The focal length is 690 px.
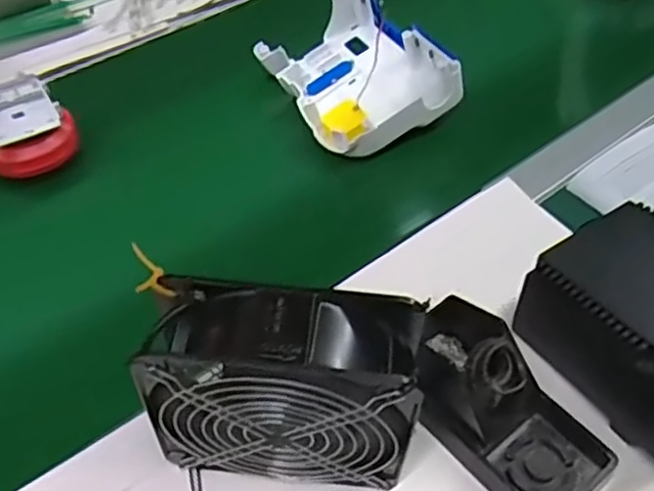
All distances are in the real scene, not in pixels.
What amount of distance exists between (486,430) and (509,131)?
2.563 ft

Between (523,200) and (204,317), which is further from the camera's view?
(523,200)

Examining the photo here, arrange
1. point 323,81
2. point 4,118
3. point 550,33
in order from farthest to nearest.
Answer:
point 550,33
point 323,81
point 4,118

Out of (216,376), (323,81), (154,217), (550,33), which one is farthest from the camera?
(550,33)

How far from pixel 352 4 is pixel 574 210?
1.019ft

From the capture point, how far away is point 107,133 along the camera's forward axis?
744 millimetres

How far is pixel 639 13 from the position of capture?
0.945 metres

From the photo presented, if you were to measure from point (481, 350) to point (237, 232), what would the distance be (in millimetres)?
443

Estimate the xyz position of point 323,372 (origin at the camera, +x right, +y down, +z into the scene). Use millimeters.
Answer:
(-2, 63, 346)

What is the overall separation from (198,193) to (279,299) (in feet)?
1.521

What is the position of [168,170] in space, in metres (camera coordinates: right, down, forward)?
(-0.180, -0.085, 0.786)

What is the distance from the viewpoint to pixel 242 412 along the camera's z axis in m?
0.379

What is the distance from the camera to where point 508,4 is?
1.030 metres

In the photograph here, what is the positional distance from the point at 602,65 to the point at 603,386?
0.697 metres

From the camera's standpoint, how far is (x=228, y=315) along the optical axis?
0.370 metres

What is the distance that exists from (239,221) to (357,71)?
0.235 m

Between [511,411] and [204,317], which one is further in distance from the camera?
[511,411]

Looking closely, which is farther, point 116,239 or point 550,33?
point 550,33

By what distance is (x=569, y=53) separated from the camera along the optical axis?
1.021 m

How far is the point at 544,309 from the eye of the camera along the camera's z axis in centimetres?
49.2

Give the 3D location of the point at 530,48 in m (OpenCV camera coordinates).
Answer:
(0.309, -0.299, 1.052)

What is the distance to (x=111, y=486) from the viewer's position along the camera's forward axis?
453 millimetres

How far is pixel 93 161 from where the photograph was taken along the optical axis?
0.735m
